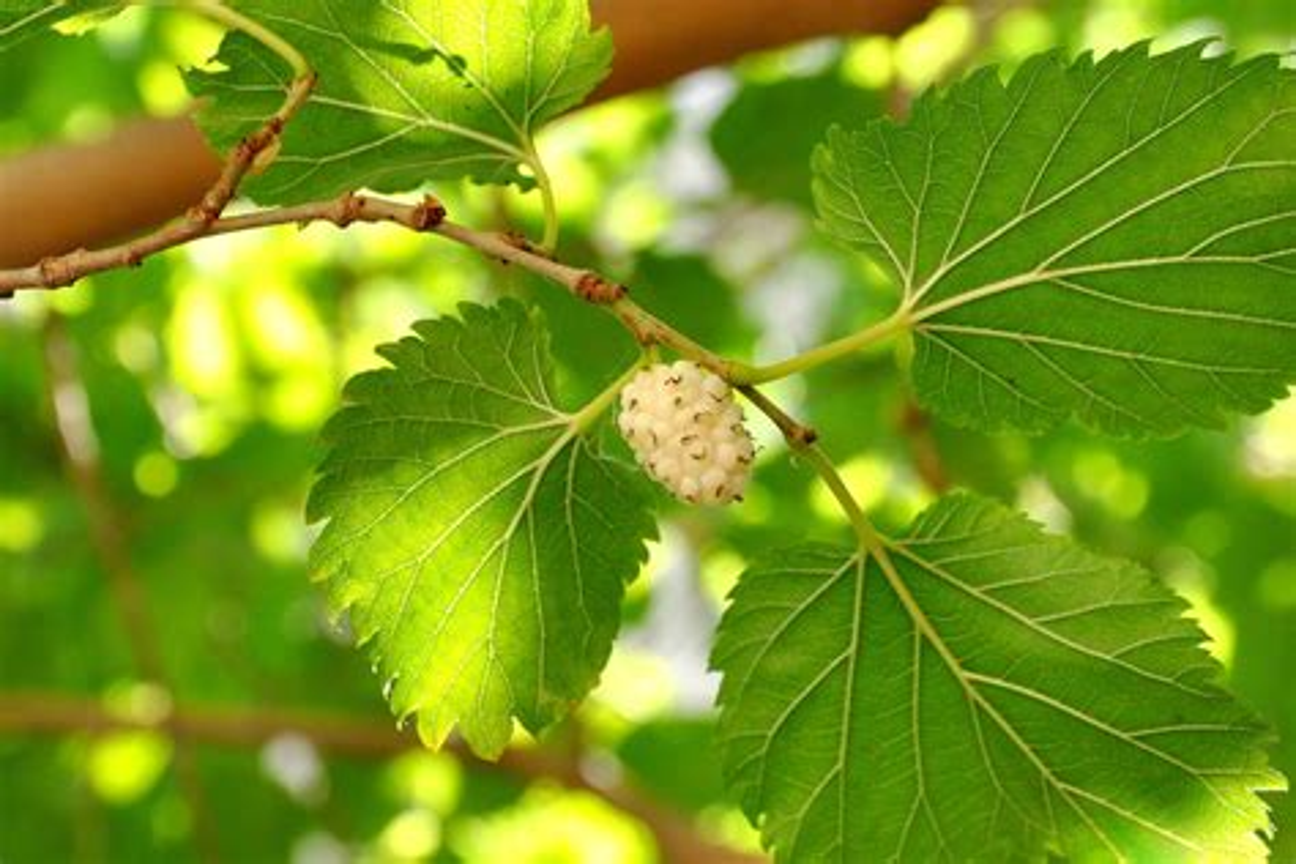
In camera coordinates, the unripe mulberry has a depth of 35.4 centimetres.
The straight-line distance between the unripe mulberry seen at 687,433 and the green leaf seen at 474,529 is 4.0 centimetres.
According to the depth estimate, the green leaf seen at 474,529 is 38.2 centimetres from the camera.
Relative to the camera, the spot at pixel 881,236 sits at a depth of 38.0 centimetres.
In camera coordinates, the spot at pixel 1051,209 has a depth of 37.0 centimetres.
